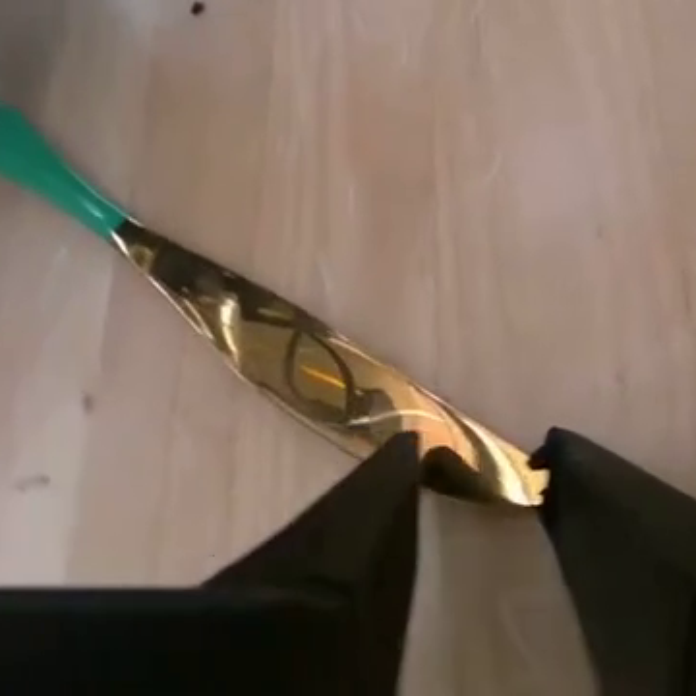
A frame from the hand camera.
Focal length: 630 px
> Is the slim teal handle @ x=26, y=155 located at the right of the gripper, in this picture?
nope
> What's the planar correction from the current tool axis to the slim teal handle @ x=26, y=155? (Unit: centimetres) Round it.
left 11 centimetres, up 5 centimetres
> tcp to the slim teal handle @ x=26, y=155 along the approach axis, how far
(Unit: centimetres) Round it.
about 6 centimetres
